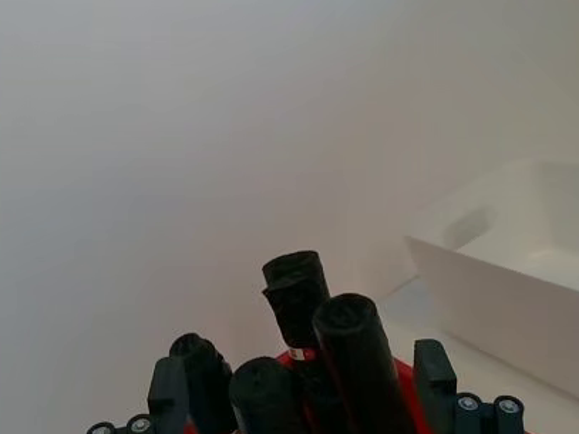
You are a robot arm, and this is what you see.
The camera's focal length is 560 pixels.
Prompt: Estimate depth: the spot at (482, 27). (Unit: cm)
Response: 65.1 centimeters

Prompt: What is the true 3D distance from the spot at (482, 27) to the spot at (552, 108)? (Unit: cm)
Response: 16.1 centimeters

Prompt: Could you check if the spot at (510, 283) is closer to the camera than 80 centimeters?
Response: yep

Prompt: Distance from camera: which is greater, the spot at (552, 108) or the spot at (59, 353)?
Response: the spot at (552, 108)

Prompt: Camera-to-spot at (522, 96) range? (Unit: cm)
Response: 70.0 centimeters

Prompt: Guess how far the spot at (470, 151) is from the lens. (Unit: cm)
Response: 67.5 centimeters

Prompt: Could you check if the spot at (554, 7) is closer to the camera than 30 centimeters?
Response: nope

